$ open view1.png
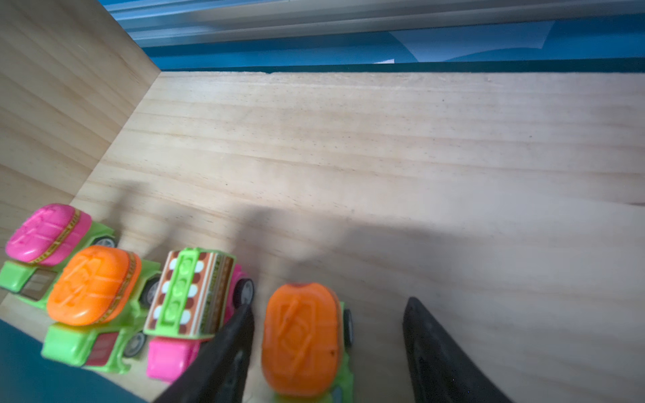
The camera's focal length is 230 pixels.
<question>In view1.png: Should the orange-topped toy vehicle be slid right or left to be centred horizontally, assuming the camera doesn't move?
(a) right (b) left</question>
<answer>(a) right</answer>
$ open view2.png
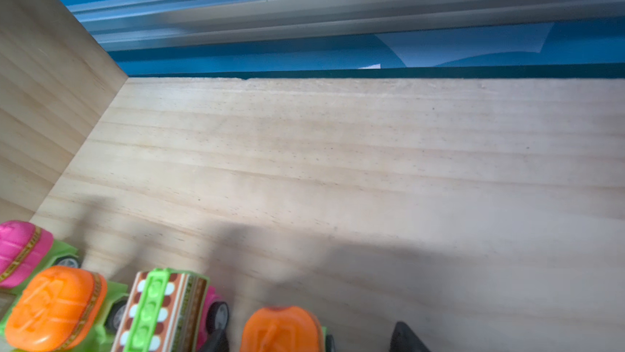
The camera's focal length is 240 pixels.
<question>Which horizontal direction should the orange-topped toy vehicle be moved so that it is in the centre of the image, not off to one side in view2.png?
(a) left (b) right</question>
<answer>(b) right</answer>
